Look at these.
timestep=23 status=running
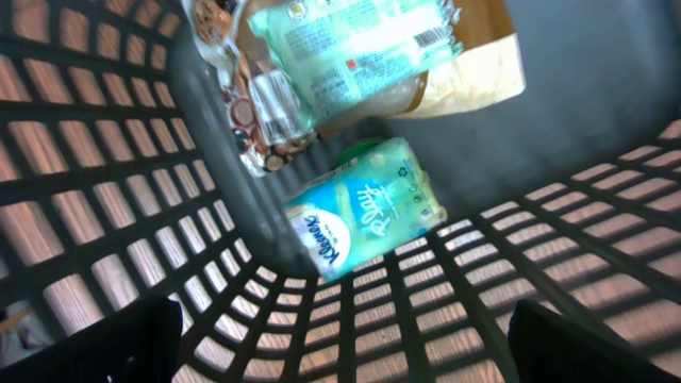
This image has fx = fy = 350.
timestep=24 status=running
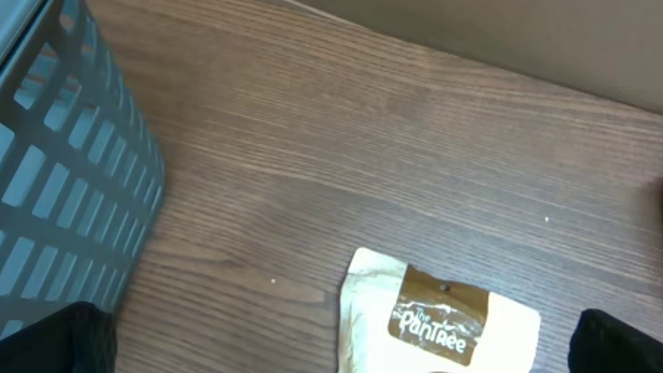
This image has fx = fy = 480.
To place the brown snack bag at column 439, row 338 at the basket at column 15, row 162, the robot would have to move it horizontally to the left in the image.
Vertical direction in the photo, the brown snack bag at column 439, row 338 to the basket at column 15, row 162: up.
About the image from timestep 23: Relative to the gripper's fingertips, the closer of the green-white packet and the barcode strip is the green-white packet.
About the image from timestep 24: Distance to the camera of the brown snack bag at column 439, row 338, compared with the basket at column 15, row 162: farther.
